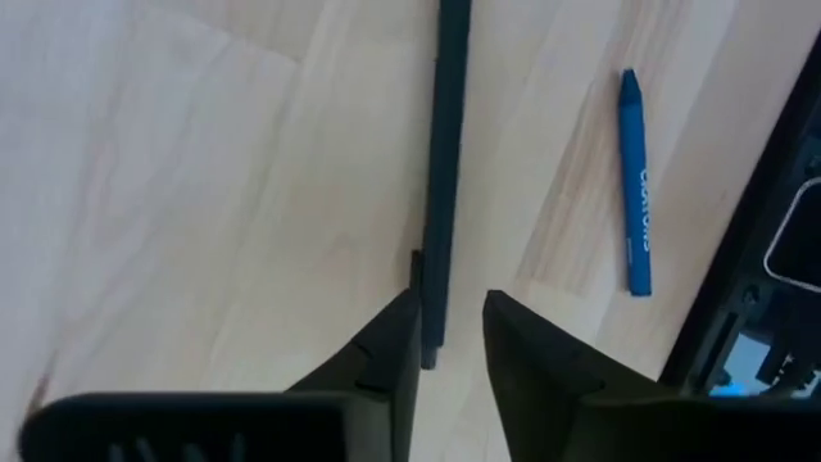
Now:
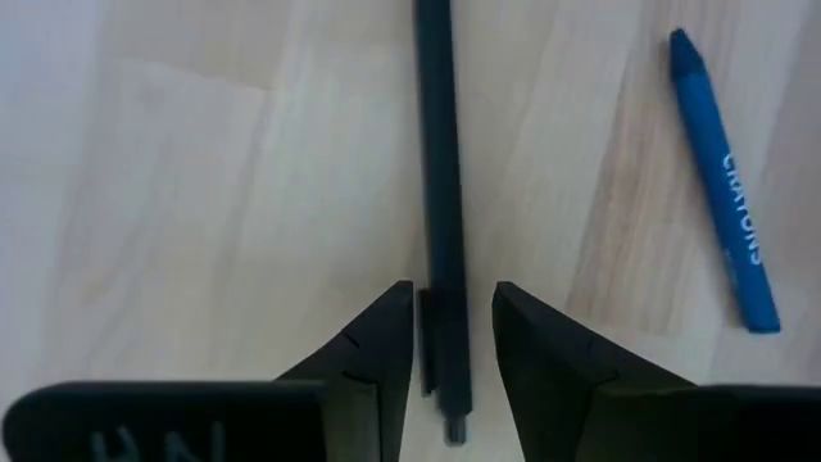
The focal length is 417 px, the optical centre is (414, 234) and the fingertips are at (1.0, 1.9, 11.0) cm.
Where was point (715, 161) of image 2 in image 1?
[634, 173]
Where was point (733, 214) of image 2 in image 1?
[638, 214]
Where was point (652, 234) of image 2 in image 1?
[584, 220]
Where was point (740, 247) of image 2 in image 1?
[638, 237]
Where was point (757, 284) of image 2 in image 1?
[643, 263]
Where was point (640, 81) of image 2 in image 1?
[597, 101]
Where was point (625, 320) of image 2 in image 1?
[555, 282]
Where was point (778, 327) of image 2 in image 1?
[649, 293]
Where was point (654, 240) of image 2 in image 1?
[585, 225]
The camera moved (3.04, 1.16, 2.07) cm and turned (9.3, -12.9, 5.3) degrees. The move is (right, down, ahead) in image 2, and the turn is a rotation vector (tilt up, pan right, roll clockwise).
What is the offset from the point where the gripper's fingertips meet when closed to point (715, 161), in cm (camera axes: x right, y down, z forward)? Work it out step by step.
In image 1: (634, 173)
Lens distortion: small
Corrected for the turn = (634, 173) rotated by (-9.3, 12.9, -5.3) degrees = (763, 209)
Shift in x = 763 - 715 = 48 px
Pixels from centre = 763 - 414 = 349 px
Depth = (focal length * move right - pixels from centre * move ahead) / shift = (417 * 3.04 - 349 * 2.07) / 48 = (1267.68 - 722.43) / 48 = 545.25 / 48 = 11.4 cm
Right of the camera = (x - centre x) * depth / focal length = (715 - 414) * 11.4 / 417 = 8.2 cm
Down from the camera = (y - centre y) * depth / focal length = (161 - 234) * 11.4 / 417 = -2.0 cm
Offset = (right, down, depth) - fingertips = (8.2, -2.0, 11.4) - (1.0, 1.9, 11.0) = (7.2, -3.9, 0.4) cm
Between the fingers? no
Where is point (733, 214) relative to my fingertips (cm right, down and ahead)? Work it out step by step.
In image 1: (638, 214)
Lens distortion: small
Corrected for the turn = (638, 214) rotated by (-9.3, 12.9, -5.3) degrees = (779, 255)
Shift in x = 779 - 733 = 46 px
Pixels from centre = 779 - 414 = 365 px
Depth = (focal length * move right - pixels from centre * move ahead) / shift = (417 * 3.04 - 365 * 2.07) / 46 = (1267.68 - 755.55) / 46 = 512.13 / 46 = 11.1 cm
Right of the camera = (x - centre x) * depth / focal length = (733 - 414) * 11.1 / 417 = 8.5 cm
Down from the camera = (y - centre y) * depth / focal length = (214 - 234) * 11.1 / 417 = -0.5 cm
Offset = (right, down, depth) - fingertips = (8.5, -0.5, 11.1) - (1.0, 1.9, 11.0) = (7.5, -2.4, 0.1) cm
Between the fingers? no
